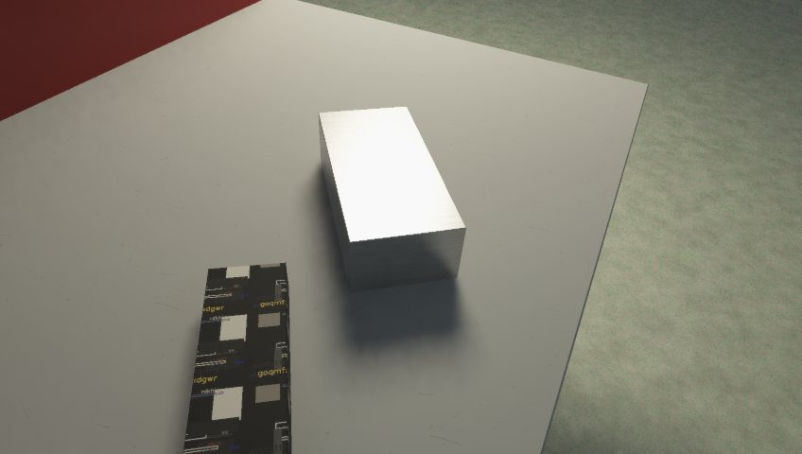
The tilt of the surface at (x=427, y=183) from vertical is 90 deg.
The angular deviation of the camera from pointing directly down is 48 deg.
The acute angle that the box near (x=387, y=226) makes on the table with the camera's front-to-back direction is 16 deg.
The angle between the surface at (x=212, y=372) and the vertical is 90 deg.
